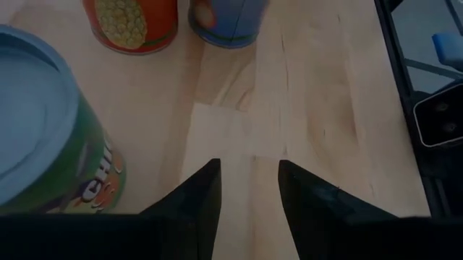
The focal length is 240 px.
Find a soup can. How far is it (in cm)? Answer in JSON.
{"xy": [134, 24], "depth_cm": 15.9}
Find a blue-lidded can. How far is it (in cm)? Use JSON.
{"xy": [226, 20], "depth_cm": 18.3}
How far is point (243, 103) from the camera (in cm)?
18.8
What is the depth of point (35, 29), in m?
0.17
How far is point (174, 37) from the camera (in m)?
0.20
